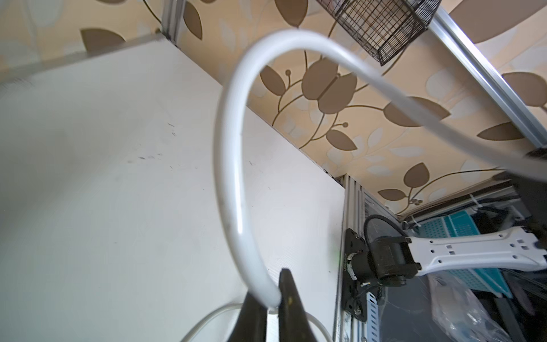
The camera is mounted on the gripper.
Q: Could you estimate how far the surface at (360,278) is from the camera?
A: Looks like 45.2 centimeters.
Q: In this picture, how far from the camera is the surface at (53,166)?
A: Roughly 27.9 centimeters from the viewpoint.
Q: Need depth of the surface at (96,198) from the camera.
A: Looks like 28.7 centimeters.
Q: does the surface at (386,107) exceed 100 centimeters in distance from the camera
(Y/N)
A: N
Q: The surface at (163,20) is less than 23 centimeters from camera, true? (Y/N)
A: N
